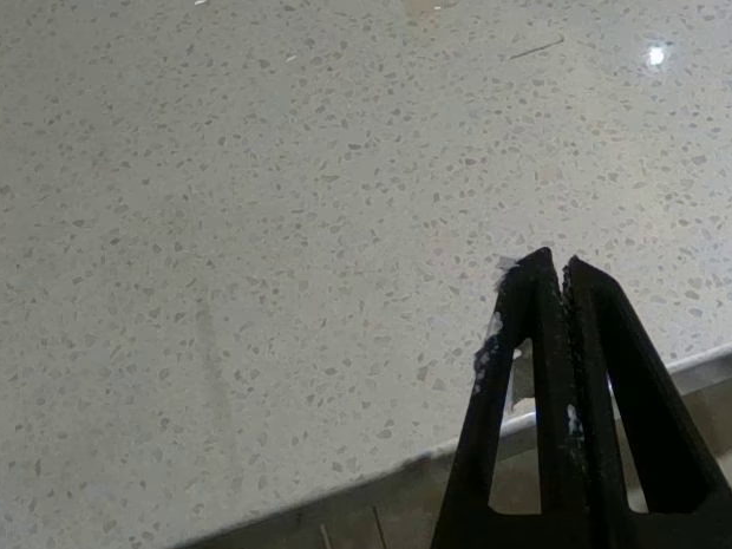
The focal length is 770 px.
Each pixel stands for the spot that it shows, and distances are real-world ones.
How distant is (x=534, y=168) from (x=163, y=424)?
0.534 feet

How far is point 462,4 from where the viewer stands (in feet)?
1.113

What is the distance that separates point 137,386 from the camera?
0.921 feet

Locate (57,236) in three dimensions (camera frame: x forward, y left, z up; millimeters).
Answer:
(315, 115, 14)

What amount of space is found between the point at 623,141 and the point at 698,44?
61mm

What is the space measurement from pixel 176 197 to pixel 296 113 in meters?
0.058

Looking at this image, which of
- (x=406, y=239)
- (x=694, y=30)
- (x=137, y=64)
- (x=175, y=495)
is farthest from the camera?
(x=137, y=64)

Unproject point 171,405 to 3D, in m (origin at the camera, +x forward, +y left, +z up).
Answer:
(0.275, 0.065, -0.045)

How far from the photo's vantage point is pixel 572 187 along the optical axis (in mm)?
288

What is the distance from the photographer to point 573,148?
296 mm

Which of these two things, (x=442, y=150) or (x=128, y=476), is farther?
(x=442, y=150)

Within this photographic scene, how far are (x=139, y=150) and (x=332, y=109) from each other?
0.078m

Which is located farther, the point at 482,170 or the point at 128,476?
the point at 482,170

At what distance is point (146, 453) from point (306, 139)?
133 millimetres

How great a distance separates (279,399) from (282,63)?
14.8 centimetres

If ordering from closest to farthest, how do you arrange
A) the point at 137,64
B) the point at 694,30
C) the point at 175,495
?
the point at 175,495 → the point at 694,30 → the point at 137,64

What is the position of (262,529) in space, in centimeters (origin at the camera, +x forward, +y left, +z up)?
(25.8, 3.3, -8.4)

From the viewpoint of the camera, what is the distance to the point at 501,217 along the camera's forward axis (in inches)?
11.30

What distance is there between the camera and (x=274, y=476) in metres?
0.257

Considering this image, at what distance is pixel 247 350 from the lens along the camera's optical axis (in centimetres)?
28.0

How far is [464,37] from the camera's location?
33.0cm

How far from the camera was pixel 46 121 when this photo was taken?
343mm

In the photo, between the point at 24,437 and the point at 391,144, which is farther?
the point at 391,144
